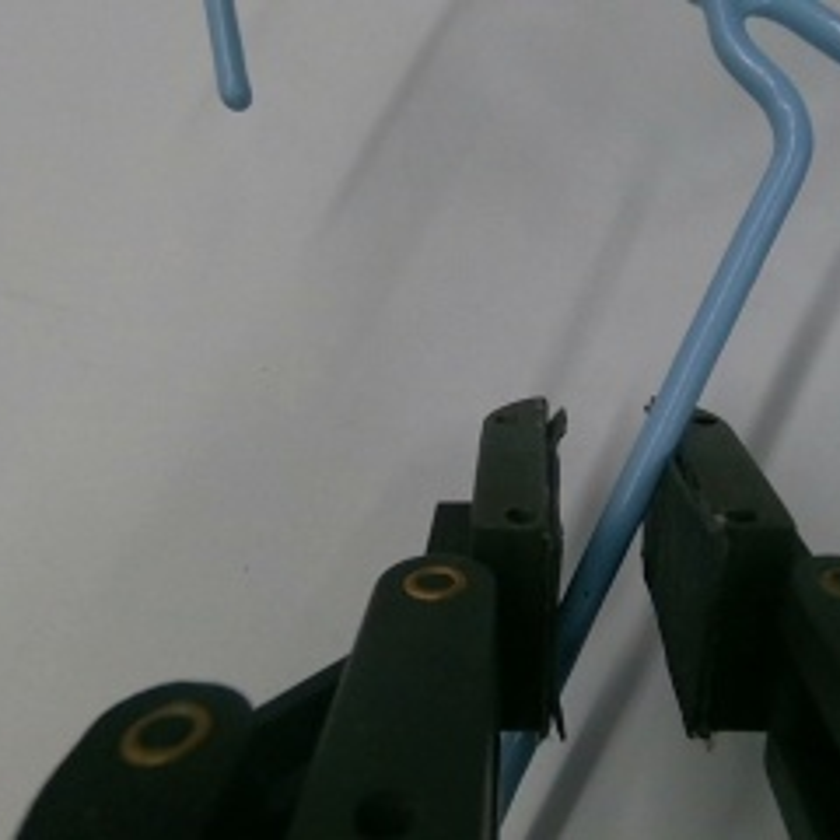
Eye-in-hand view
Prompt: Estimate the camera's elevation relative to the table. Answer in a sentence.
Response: It's 12.1 centimeters up.

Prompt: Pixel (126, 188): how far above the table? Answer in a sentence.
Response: Its height is 0.0 centimeters.

